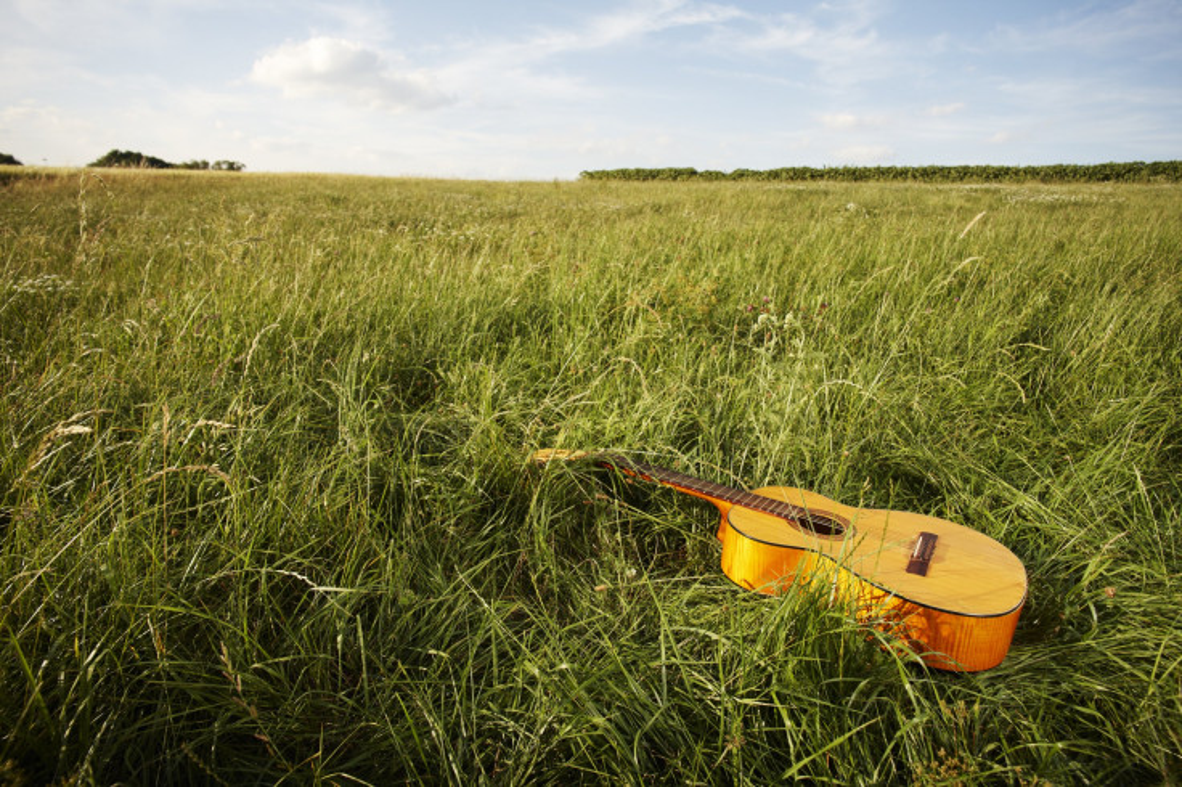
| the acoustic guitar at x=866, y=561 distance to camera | 1.159 m |
